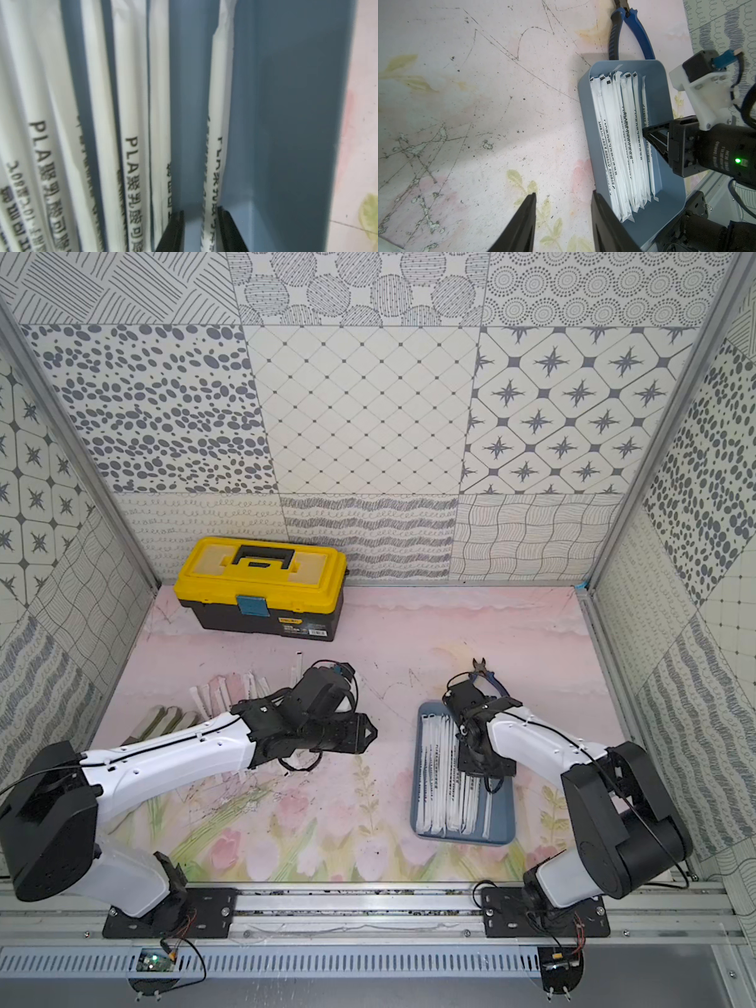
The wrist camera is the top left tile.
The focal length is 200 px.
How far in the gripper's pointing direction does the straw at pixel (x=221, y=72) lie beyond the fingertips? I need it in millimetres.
20mm

